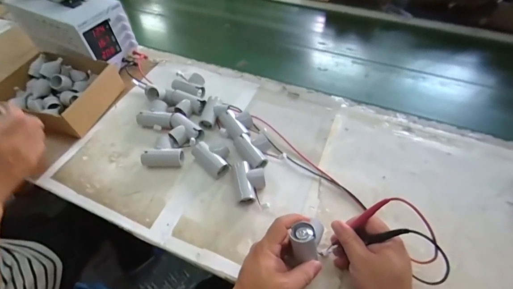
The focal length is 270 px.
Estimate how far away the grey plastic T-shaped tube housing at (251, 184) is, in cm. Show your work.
Opposite edges: (244, 160), (244, 202)
Physical size: about 7.4 cm
Size in the image = 202 - 160 = 42 px
Distance = focal length * physical size / size in the image = 270 * 7.4 / 42 = 47.6 cm
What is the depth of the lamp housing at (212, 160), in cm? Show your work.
Opposite edges: (191, 152), (228, 152)
Physical size: about 7.1 cm
Size in the image = 228 - 191 = 37 px
Distance = focal length * physical size / size in the image = 270 * 7.1 / 37 = 51.8 cm
